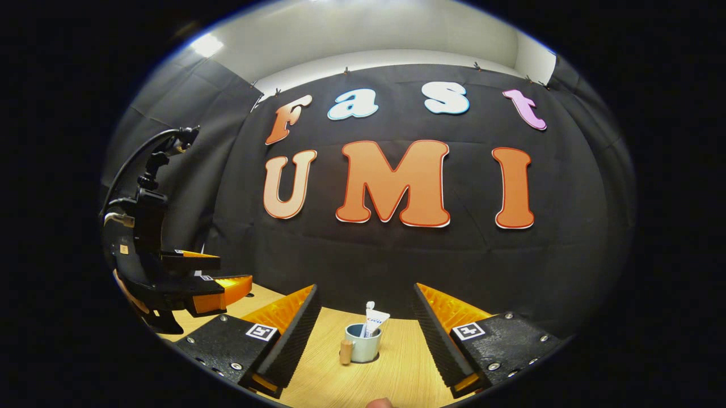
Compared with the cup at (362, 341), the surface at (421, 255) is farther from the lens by 7.9 in.
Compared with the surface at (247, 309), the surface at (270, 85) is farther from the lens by 20.1 in.
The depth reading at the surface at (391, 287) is 19.7 in.
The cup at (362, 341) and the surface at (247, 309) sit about 15.3 in from each other.
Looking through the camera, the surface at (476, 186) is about 17.6 in away.
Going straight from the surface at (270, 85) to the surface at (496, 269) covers 69.0 in.
